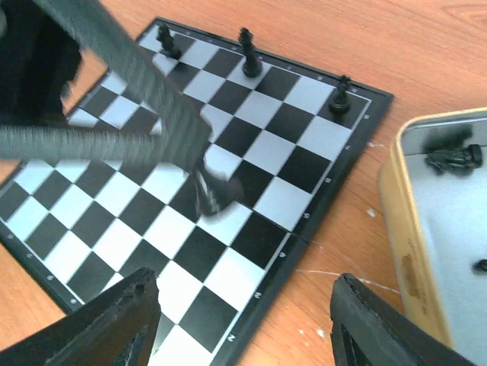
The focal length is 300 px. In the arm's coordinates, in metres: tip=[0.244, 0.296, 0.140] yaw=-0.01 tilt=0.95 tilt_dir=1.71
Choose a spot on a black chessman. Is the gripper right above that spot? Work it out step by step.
Black chessman: pixel (253, 65)
Spot straight below the gripper: (285, 306)
Gap right in the picture ~ -0.015 m
Gap up in the picture ~ 0.200 m
Picture right, in the arm's axes = (cos(yaw), sin(yaw)) = (cos(-0.01), sin(-0.01)) = (1.000, -0.010)
Picture up, in the arm's axes = (-sin(yaw), cos(yaw)) = (0.010, 1.000)
Move = gap right * picture right + gap up * picture up = -0.015 * (1.000, -0.010) + 0.200 * (0.010, 1.000) = (-0.013, 0.200) m
New position = tip + move = (0.244, 0.296) + (-0.013, 0.200) = (0.231, 0.496) m
Distance to move = sqrt((-0.013)**2 + 0.200**2) = 0.200 m
Lined up (within 0.02 m)? 0.200 >= 0.02, so no
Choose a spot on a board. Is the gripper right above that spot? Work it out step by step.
Board: pixel (84, 223)
Spot straight below the gripper: (285, 306)
Gap right in the picture ~ -0.165 m
Gap up in the picture ~ 0.065 m
Picture right, in the arm's axes = (cos(yaw), sin(yaw)) = (cos(-0.01), sin(-0.01)) = (1.000, -0.010)
Picture up, in the arm's axes = (-sin(yaw), cos(yaw)) = (0.010, 1.000)
Move = gap right * picture right + gap up * picture up = -0.165 * (1.000, -0.010) + 0.065 * (0.010, 1.000) = (-0.164, 0.067) m
New position = tip + move = (0.244, 0.296) + (-0.164, 0.067) = (0.080, 0.363) m
Distance to move = sqrt((-0.164)**2 + 0.067**2) = 0.177 m
Lined up (within 0.02 m)? 0.177 >= 0.02, so no
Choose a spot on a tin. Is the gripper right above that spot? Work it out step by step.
Tin: pixel (435, 220)
Spot straight below the gripper: (285, 306)
Gap right in the picture ~ 0.109 m
Gap up in the picture ~ 0.054 m
Picture right, in the arm's axes = (cos(yaw), sin(yaw)) = (cos(-0.01), sin(-0.01)) = (1.000, -0.010)
Picture up, in the arm's axes = (-sin(yaw), cos(yaw)) = (0.010, 1.000)
Move = gap right * picture right + gap up * picture up = 0.109 * (1.000, -0.010) + 0.054 * (0.010, 1.000) = (0.110, 0.053) m
New position = tip + move = (0.244, 0.296) + (0.110, 0.053) = (0.354, 0.349) m
Distance to move = sqrt(0.110**2 + 0.053**2) = 0.122 m
Lined up (within 0.02 m)? 0.122 >= 0.02, so no
